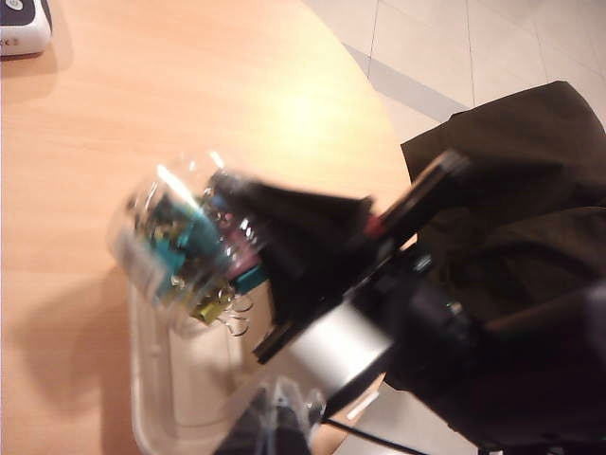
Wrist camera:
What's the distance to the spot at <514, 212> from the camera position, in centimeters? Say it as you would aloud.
seventy-four centimetres
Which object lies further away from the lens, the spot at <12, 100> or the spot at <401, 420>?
the spot at <401, 420>
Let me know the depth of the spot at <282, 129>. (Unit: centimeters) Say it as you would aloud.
fifty-two centimetres
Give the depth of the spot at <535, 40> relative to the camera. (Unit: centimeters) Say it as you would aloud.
two hundred eighty-six centimetres
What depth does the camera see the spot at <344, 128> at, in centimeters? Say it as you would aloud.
fifty-seven centimetres
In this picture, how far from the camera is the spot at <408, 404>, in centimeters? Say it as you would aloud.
one hundred thirty-three centimetres
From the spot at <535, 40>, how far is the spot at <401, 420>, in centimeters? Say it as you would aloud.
two hundred sixty-nine centimetres
